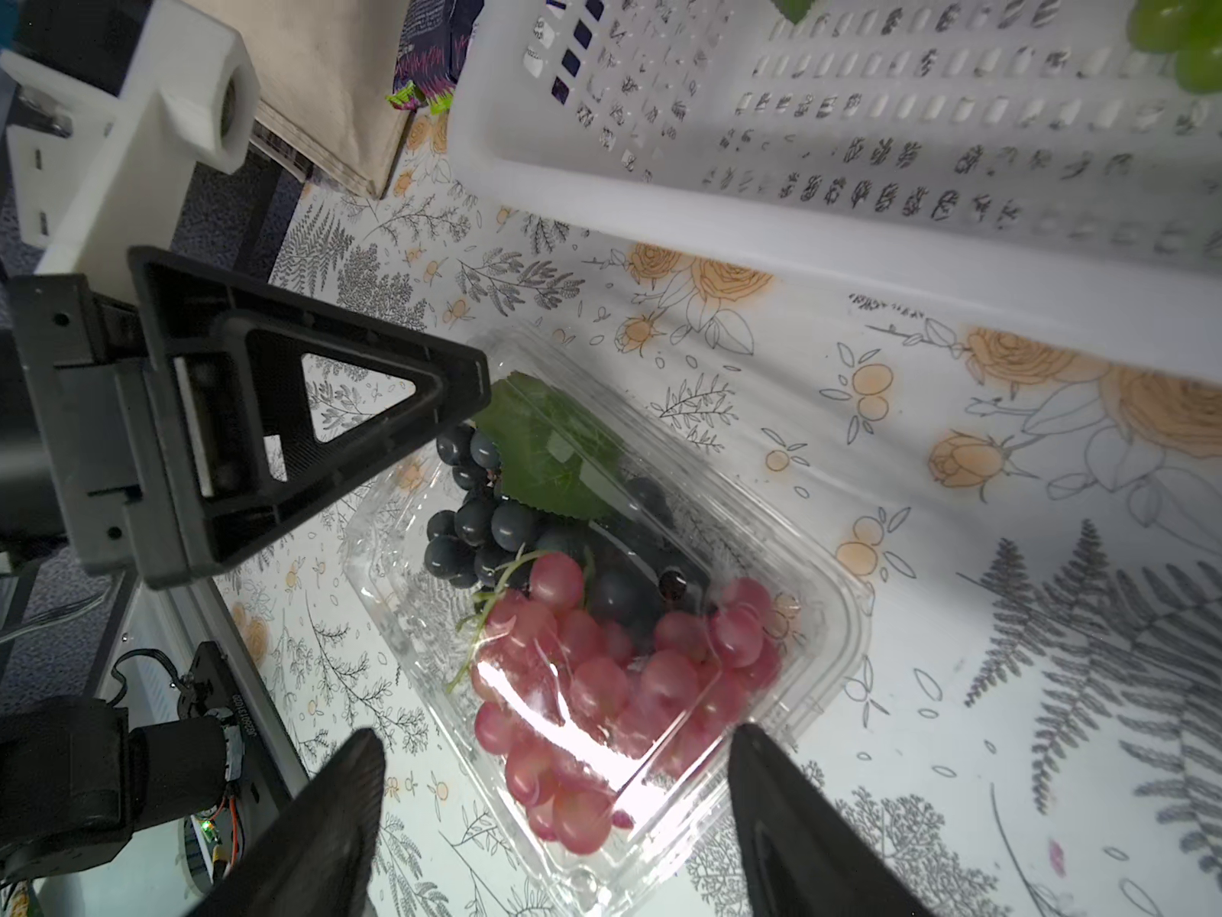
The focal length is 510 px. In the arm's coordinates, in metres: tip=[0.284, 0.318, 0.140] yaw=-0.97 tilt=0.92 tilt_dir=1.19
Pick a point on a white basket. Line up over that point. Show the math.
White basket: pixel (958, 157)
Spot straight below the gripper: (708, 697)
Error right in the image ≈ 0.087 m
Error up in the image ≈ 0.167 m
Image right, in the arm's axes = (cos(yaw), sin(yaw)) = (cos(-0.97), sin(-0.97)) = (0.565, -0.825)
Image up, in the arm's axes = (-sin(yaw), cos(yaw)) = (0.825, 0.565)
Move = error right × image right + error up × image up = 0.087 × (0.565, -0.825) + 0.167 × (0.825, 0.565) = (0.187, 0.023) m
Goal = tip + move = (0.284, 0.318) + (0.187, 0.023) = (0.471, 0.341) m
Distance to move = √(0.187² + 0.023²) = 0.188 m
Already lined up (within 0.02 m)? 0.188 ≥ 0.02, so no
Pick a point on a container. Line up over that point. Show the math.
Container: pixel (698, 533)
Spot straight below the gripper: (708, 697)
Error right in the image ≈ -0.017 m
Error up in the image ≈ 0.054 m
Image right, in the arm's axes = (cos(yaw), sin(yaw)) = (cos(-0.97), sin(-0.97)) = (0.565, -0.825)
Image up, in the arm's axes = (-sin(yaw), cos(yaw)) = (0.825, 0.565)
Move = error right × image right + error up × image up = -0.017 × (0.565, -0.825) + 0.054 × (0.825, 0.565) = (0.035, 0.045) m
Goal = tip + move = (0.284, 0.318) + (0.035, 0.045) = (0.319, 0.363) m
Distance to move = √(0.035² + 0.045²) = 0.057 m
Already lined up (within 0.02 m)? 0.057 ≥ 0.02, so no
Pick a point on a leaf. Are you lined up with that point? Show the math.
Leaf: pixel (1070, 412)
Spot straight below the gripper: (708, 697)
Error right in the image ≈ 0.101 m
Error up in the image ≈ 0.079 m
Image right, in the arm's axes = (cos(yaw), sin(yaw)) = (cos(-0.97), sin(-0.97)) = (0.565, -0.825)
Image up, in the arm's axes = (-sin(yaw), cos(yaw)) = (0.825, 0.565)
Move = error right × image right + error up × image up = 0.101 × (0.565, -0.825) + 0.079 × (0.825, 0.565) = (0.122, -0.039) m
Goal = tip + move = (0.284, 0.318) + (0.122, -0.039) = (0.406, 0.279) m
Distance to move = √(0.122² + (-0.039)²) = 0.128 m
Lined up (within 0.02 m)? 0.128 ≥ 0.02, so no
